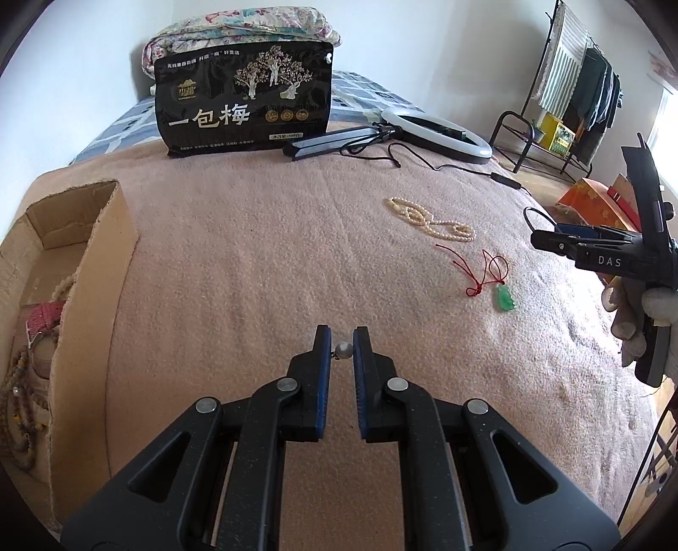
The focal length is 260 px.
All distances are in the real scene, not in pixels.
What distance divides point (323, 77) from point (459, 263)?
0.912 ft

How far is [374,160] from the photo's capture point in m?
0.341

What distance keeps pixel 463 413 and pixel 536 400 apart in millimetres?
155

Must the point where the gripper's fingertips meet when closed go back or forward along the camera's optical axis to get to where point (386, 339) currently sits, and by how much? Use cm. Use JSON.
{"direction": "forward", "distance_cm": 3.8}

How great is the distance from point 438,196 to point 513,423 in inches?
10.56

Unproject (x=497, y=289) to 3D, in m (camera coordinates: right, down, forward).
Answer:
(0.148, 0.021, 0.214)

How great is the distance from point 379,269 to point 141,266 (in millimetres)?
201

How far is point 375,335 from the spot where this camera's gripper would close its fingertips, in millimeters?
47

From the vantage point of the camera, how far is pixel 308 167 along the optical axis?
302 millimetres

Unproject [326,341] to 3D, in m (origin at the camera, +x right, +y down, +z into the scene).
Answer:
(-0.006, 0.031, 0.106)

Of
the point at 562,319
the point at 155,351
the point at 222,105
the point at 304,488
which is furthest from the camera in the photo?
the point at 222,105

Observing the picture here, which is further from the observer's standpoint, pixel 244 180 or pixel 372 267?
pixel 244 180

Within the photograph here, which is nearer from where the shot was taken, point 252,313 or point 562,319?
point 252,313

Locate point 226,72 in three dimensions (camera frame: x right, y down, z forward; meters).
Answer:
(-0.139, -0.240, 0.234)

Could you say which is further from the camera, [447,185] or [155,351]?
[447,185]

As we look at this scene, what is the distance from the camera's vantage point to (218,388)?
0.423 feet

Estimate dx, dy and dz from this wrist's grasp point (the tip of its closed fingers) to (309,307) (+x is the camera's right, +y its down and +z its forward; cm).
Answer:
(-2.1, -0.7, 4.6)

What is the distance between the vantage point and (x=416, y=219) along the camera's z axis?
0.267m

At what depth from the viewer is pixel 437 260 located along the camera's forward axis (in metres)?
0.226

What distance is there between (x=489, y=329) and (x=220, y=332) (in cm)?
20.1

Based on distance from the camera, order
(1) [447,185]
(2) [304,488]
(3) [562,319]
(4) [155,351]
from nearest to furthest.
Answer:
(2) [304,488]
(4) [155,351]
(3) [562,319]
(1) [447,185]

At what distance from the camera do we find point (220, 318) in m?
0.160

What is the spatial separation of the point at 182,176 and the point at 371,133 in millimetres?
278

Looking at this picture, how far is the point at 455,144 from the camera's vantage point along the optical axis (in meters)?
0.392

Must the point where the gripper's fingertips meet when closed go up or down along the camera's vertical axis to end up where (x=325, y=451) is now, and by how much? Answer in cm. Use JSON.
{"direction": "down", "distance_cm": 6.5}

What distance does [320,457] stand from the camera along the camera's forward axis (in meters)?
0.113

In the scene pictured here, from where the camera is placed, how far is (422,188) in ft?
1.029
